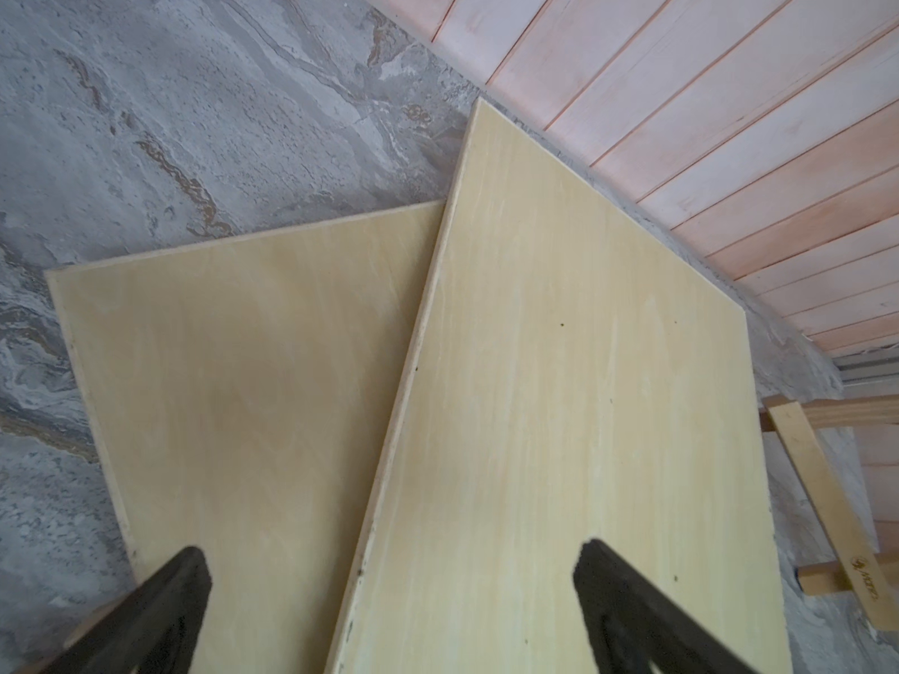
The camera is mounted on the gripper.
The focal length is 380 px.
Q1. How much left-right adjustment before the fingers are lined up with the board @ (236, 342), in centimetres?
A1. 6.7 centimetres left.

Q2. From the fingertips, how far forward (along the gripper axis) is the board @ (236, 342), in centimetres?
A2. 8.2 centimetres.

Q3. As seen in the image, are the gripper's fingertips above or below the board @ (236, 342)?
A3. Below.

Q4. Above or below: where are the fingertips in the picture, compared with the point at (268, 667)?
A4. Above.

